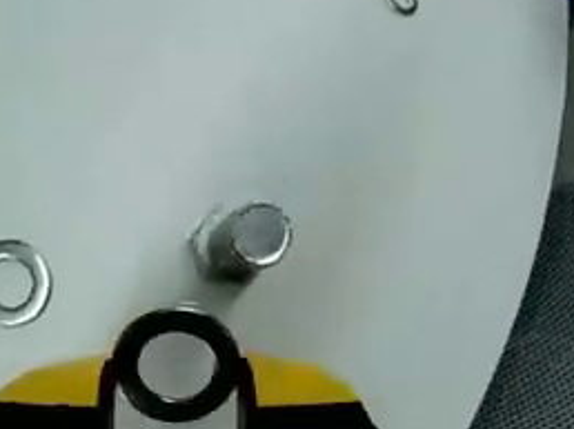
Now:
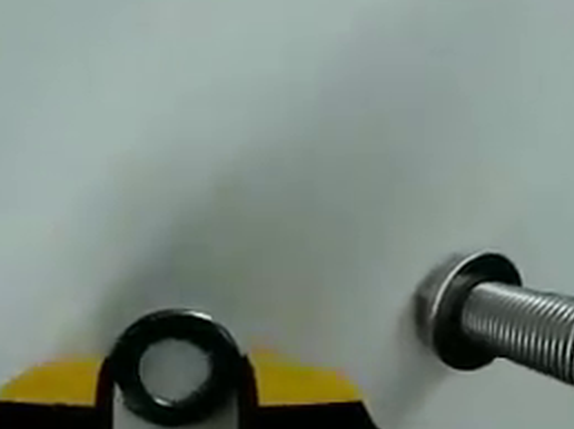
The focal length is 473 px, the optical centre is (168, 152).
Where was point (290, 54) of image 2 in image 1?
[71, 95]
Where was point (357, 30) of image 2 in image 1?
[117, 67]
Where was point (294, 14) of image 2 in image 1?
[73, 68]
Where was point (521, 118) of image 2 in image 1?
[269, 98]
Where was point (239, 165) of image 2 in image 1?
[44, 171]
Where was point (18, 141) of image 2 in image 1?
out of view
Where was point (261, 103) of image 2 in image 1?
[55, 130]
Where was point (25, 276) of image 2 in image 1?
out of view
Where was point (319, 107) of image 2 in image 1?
[93, 125]
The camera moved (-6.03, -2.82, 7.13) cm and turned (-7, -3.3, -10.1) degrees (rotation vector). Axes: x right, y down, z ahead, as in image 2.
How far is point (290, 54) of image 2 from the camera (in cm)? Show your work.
Same point in image 1: (71, 95)
Lens distortion: small
Without the rotation = (71, 95) rotated by (7, 3.3, 10.1) degrees = (114, 22)
Disparity in x = 114 - 290 = -176 px
Pixels from centre = 114 - 168 = -54 px
Depth = (focal length × move right - pixels from centre × move ahead) / disparity = (473 × (-6.03) - (-54) × 7.13) / (-176) = (-2852.19 - (-385.02)) / (-176) = -2467.17 / (-176) = 14.0 cm
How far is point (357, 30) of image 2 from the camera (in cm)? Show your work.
Same point in image 1: (117, 67)
Lens distortion: too large to triangulate
Depth by eye ≈ 13.5 cm
